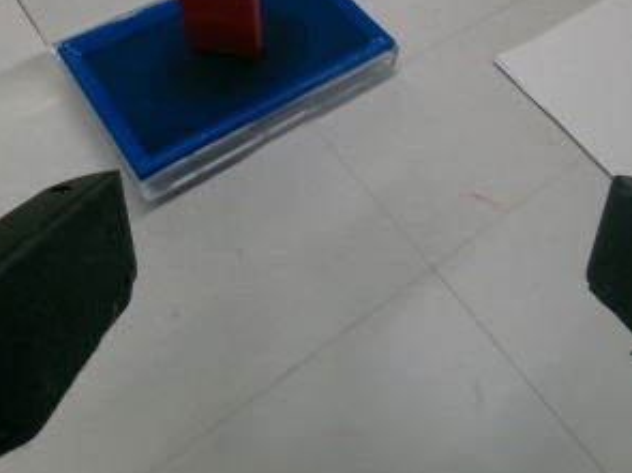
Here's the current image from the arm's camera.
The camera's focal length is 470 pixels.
Is the blue tray at [230, 93] more than 20 inches from where the picture was taken? (yes/no)
=> No.
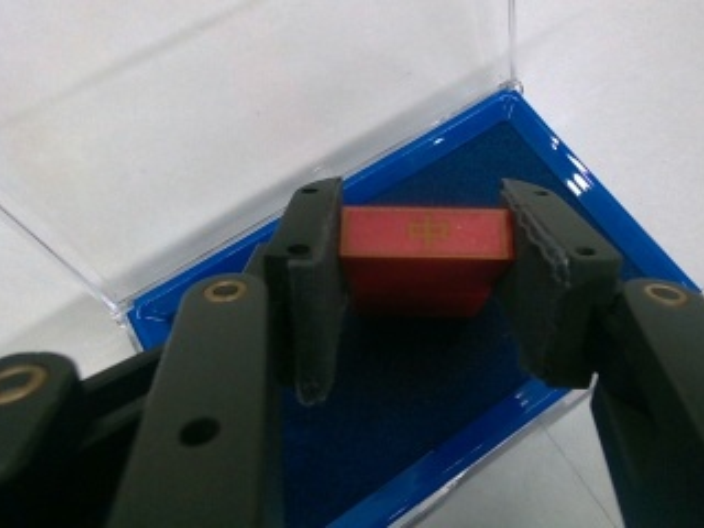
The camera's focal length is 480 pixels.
Is point [559, 463] more than 9 inches from where the picture was taken? (yes/no)
=> No.
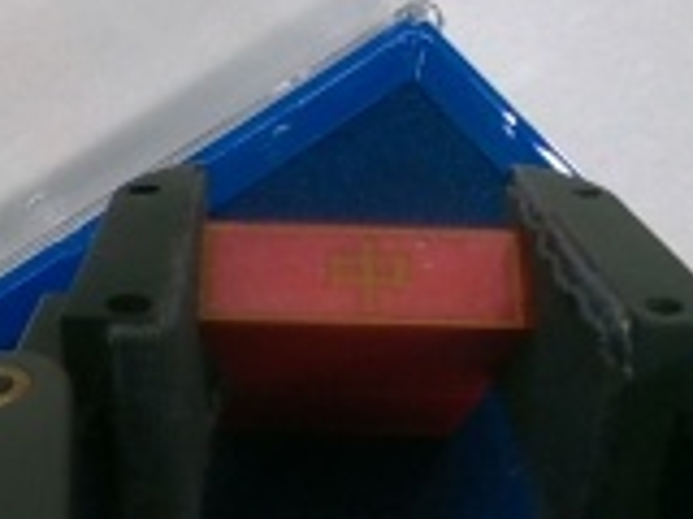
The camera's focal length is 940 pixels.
Is the small red block at [365, 278] more than 1.8 inches from where the picture was taken? (yes/no)
=> Yes.
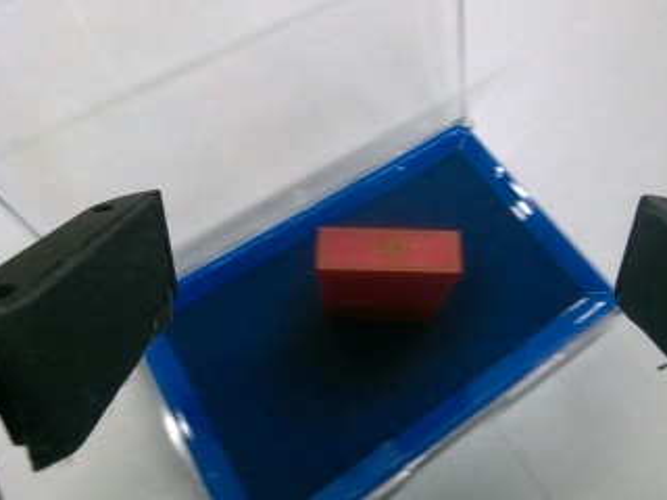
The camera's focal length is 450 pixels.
Is point [328, 65] more than 20 inches from where the picture was taken? (yes/no)
=> No.
